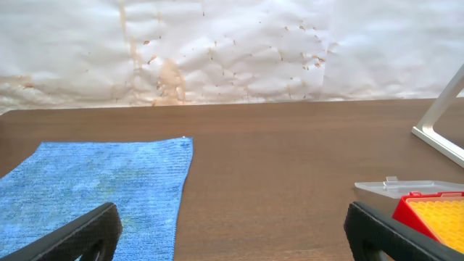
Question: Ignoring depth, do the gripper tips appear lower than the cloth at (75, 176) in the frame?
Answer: Yes.

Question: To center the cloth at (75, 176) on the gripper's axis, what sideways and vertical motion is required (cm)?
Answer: 25.7 centimetres to the left, 15.7 centimetres down.

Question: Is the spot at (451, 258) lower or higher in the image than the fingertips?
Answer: Lower.

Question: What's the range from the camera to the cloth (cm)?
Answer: Around 37.2 centimetres.

